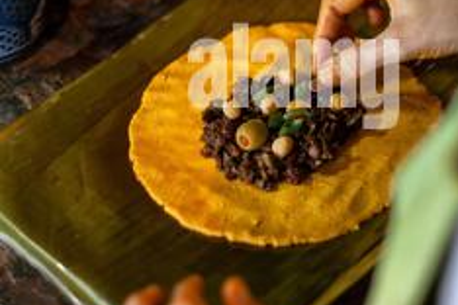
The span of the yellow corn dough disc from edge to edge is 15.6 cm.
From the viewpoint of this photo, the yellow corn dough disc is 103.7 cm away.
